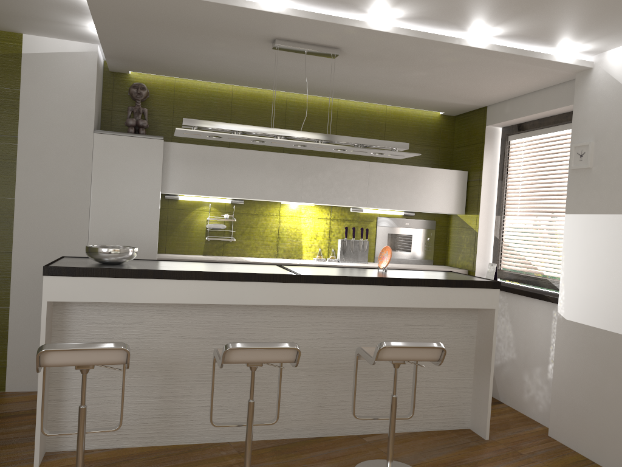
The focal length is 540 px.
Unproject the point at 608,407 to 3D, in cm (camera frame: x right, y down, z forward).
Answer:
(193, 112, 348)

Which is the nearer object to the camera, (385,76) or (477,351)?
(477,351)

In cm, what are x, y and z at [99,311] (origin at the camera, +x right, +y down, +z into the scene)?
(-128, 47, 327)

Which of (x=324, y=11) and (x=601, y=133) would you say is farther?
(x=601, y=133)

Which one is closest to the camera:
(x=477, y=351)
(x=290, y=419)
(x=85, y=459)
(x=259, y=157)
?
(x=85, y=459)

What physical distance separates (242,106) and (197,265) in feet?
6.63

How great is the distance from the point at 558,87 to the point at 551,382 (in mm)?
2302

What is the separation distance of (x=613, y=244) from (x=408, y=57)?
1858mm

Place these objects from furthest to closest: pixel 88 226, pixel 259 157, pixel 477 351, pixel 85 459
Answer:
pixel 259 157
pixel 88 226
pixel 477 351
pixel 85 459

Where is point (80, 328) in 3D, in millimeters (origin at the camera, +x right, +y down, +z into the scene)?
(-1386, 572, 3240)

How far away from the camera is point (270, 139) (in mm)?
3497

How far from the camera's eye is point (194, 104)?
16.2ft

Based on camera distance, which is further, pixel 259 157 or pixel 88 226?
pixel 259 157

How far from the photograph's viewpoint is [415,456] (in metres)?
3.48

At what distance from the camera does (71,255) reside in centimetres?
426

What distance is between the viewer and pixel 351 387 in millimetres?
3747

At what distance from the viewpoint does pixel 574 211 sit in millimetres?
3856

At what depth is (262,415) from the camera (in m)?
3.58

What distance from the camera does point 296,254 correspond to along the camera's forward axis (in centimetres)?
526

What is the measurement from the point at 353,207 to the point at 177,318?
2.51m

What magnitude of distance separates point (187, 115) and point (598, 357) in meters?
3.82

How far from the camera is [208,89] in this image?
4.96 m

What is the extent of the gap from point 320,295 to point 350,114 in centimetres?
251
